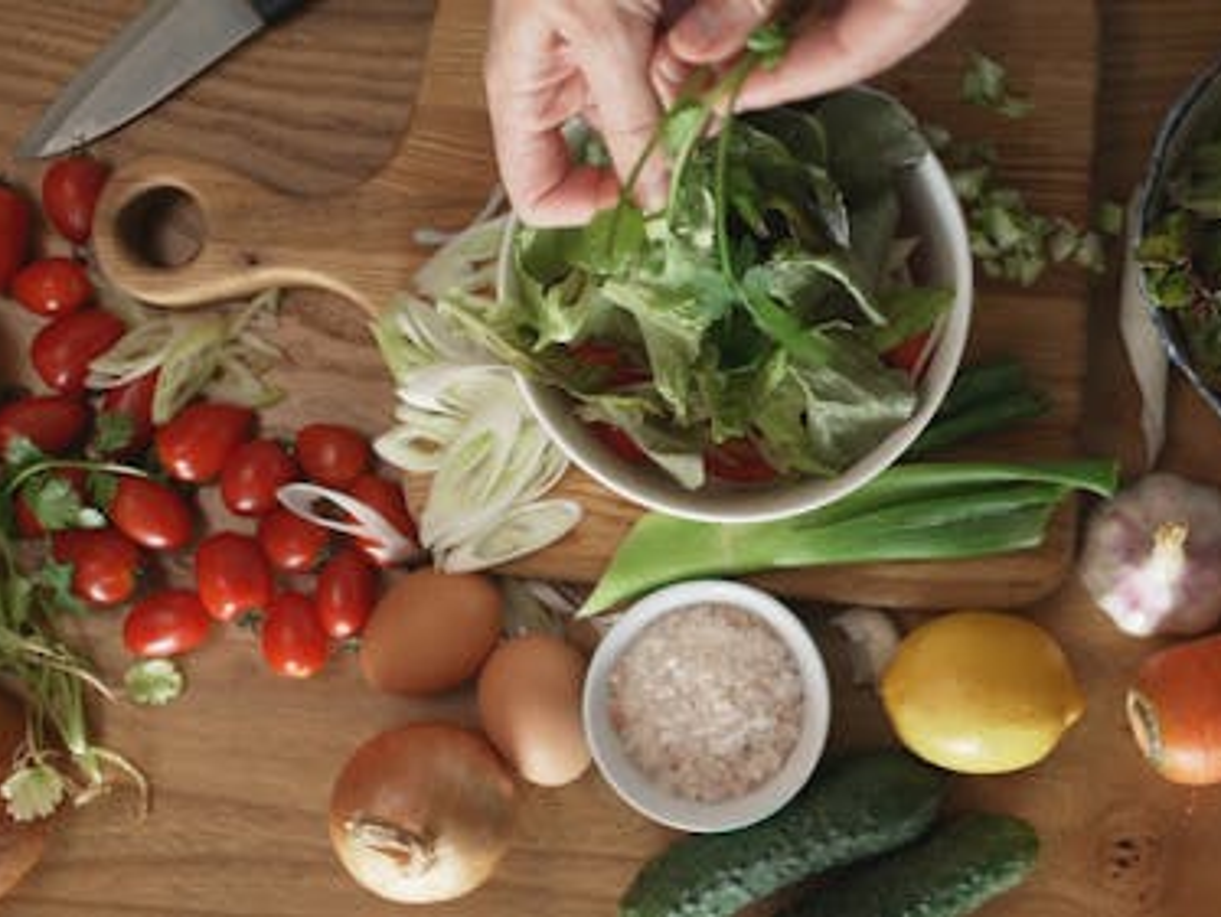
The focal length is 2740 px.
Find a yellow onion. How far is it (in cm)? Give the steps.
Location: (422, 814)
Edges: (341, 863), (501, 761)
Apparent span = √((501 - 341)² + (863 - 761)²) = 190 px
Actual span ≈ 7.3 cm
Depth = focal length × actual span / apparent span = 2740 × 7.3 / 190 = 105.3 cm
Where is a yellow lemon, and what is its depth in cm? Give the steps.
Location: (981, 693)
Edges: (879, 686), (1082, 699)
Apparent span = √((1082 - 879)² + (699 - 686)²) = 203 px
Actual span ≈ 7.8 cm
Depth = focal length × actual span / apparent span = 2740 × 7.8 / 203 = 105.3 cm
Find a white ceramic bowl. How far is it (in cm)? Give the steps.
Location: (811, 491)
Edges: (618, 494), (971, 279)
Apparent span = √((971 - 618)² + (494 - 279)²) = 413 px
Actual span ≈ 15.3 cm
Depth = focal length × actual span / apparent span = 2740 × 15.3 / 413 = 101.5 cm
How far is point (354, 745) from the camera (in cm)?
109.9
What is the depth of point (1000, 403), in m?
1.07
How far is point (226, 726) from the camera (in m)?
1.10
